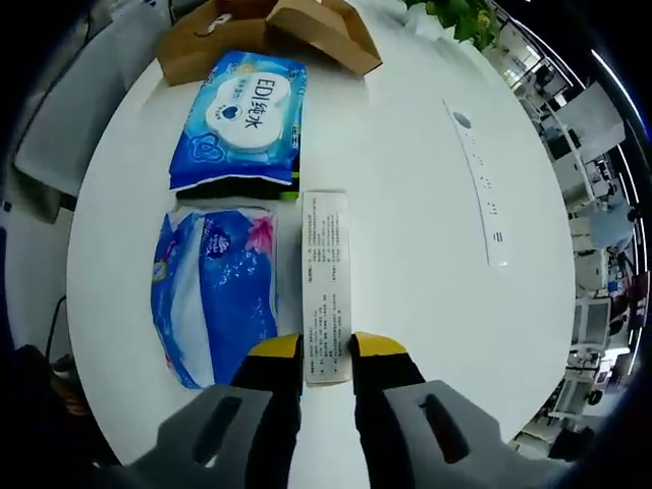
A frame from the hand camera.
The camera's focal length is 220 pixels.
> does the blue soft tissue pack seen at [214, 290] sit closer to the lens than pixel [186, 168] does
Yes.
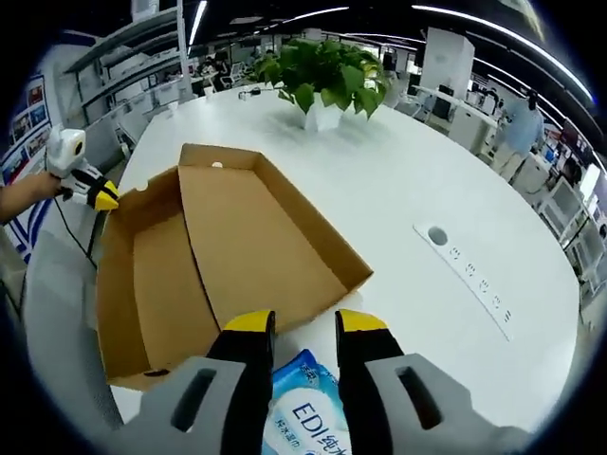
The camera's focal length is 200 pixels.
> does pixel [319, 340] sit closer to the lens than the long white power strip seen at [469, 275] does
Yes.
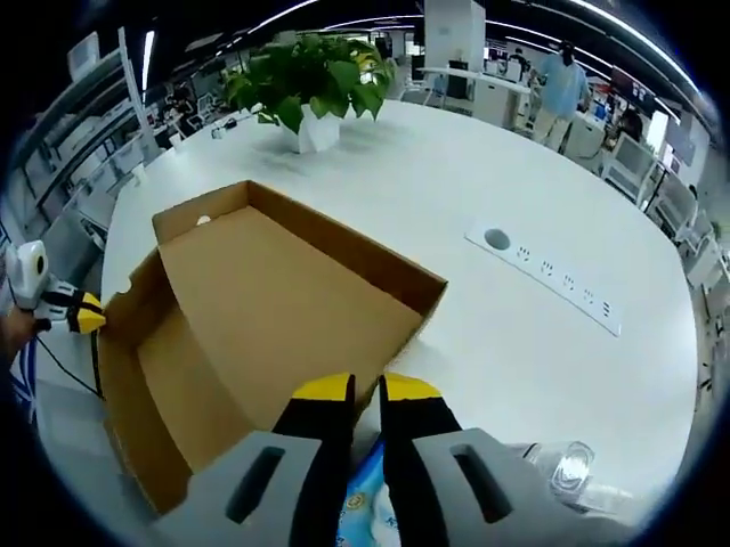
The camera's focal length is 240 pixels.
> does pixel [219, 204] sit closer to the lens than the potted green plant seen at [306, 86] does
Yes.
